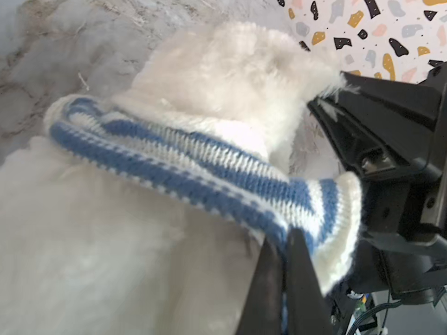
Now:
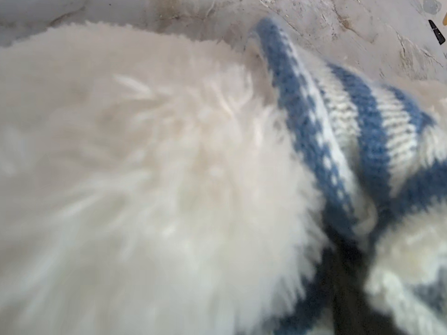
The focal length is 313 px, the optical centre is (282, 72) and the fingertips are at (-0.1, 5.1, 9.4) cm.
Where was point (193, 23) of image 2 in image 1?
[62, 39]
